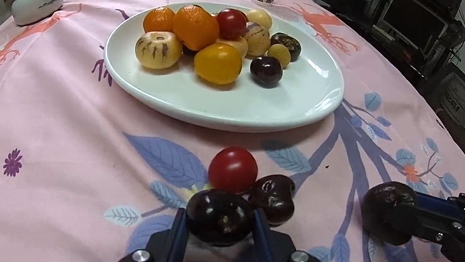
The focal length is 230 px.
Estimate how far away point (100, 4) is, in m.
0.334
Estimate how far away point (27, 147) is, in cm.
14.2
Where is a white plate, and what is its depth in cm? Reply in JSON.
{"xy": [310, 89], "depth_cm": 22.5}
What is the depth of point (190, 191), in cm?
14.6
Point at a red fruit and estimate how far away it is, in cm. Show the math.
Location: (233, 170)
Edges: (210, 162), (256, 176)
Size in pixels = √((256 - 210)² + (176 - 162)²) = 48 px
Real size ≈ 2.9 cm
Depth = focal length × real size / size in pixels = 230 × 2.9 / 48 = 13.9 cm
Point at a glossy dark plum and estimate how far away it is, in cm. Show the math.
Location: (220, 219)
Edges: (186, 210), (252, 227)
Size in pixels = √((252 - 186)² + (227 - 210)²) = 68 px
Real size ≈ 3.4 cm
Depth = focal length × real size / size in pixels = 230 × 3.4 / 68 = 11.5 cm
